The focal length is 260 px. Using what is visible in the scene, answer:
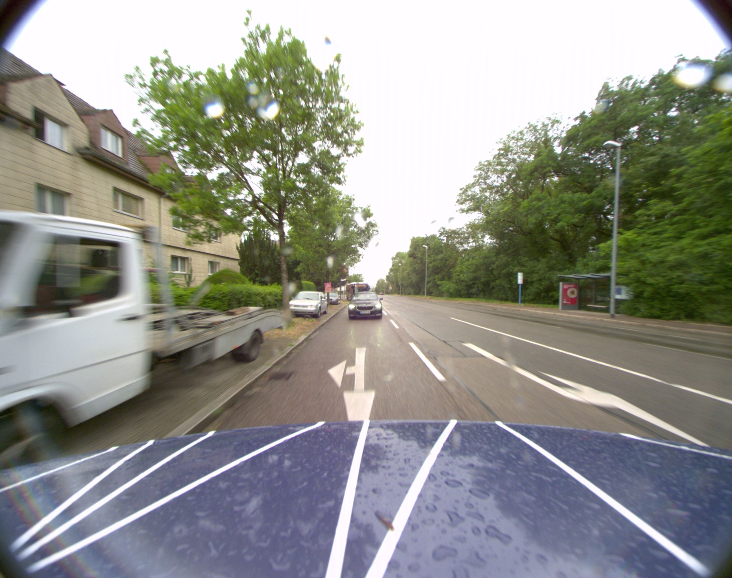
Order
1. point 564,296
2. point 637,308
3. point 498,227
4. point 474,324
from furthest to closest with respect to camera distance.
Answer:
point 498,227, point 564,296, point 637,308, point 474,324

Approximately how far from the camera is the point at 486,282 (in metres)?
35.9

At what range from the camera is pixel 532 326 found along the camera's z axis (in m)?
10.3

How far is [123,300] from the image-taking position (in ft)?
8.37

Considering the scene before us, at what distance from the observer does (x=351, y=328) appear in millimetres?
11385

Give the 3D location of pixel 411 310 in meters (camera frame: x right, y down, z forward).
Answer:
(3.10, 1.30, 18.00)

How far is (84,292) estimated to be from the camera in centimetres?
254

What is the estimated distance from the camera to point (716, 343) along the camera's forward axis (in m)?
7.75

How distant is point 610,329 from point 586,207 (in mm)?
18186

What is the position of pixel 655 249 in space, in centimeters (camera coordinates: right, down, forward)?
(1659, -242, 1480)

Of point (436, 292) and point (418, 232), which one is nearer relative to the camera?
point (436, 292)

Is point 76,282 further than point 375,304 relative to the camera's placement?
No

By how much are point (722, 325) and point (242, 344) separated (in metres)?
19.2

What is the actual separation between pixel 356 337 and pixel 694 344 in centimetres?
973

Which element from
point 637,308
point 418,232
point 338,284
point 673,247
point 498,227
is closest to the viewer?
point 673,247

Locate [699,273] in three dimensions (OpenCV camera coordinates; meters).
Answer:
(16.29, -0.93, 12.62)

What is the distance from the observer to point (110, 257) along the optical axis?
247 centimetres

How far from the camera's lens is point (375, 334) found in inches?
350

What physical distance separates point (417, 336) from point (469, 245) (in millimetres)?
46748

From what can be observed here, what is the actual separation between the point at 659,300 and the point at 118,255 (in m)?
22.2

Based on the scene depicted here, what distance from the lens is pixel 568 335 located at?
27.8 feet

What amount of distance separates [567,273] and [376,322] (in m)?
18.3

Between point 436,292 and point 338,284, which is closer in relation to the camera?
point 338,284
